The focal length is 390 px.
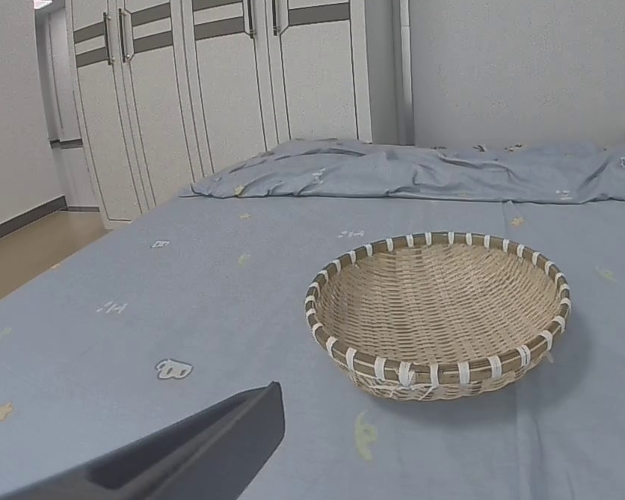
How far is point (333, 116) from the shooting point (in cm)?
143.7

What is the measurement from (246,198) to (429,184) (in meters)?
0.487

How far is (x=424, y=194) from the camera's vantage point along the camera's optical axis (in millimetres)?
879

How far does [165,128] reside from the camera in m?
1.746

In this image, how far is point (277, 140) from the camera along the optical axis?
157.0 centimetres

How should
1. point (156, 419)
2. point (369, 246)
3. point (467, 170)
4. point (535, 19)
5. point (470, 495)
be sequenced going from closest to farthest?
1. point (470, 495)
2. point (156, 419)
3. point (369, 246)
4. point (467, 170)
5. point (535, 19)

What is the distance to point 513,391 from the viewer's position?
0.335 metres

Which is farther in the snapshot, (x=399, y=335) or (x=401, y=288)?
(x=401, y=288)

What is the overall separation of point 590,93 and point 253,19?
5.047 feet

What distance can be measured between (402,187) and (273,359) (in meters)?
0.571

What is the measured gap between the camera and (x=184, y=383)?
0.451 metres

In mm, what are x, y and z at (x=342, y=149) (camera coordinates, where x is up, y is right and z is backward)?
(300, 81, -1166)

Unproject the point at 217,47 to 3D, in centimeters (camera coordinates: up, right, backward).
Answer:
(77.9, -42.3, -148.5)

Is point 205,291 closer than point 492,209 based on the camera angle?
Yes

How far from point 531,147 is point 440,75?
35.23 inches

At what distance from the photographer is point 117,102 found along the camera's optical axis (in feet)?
5.886

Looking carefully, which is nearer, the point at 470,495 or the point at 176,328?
the point at 470,495

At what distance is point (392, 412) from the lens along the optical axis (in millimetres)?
358

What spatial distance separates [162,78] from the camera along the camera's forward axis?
1.642 metres

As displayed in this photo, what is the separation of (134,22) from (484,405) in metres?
1.942

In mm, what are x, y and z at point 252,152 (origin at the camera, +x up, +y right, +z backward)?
(394, -259, -1633)

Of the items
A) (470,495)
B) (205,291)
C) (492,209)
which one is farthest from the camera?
(492,209)

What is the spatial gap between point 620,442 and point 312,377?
30.9cm
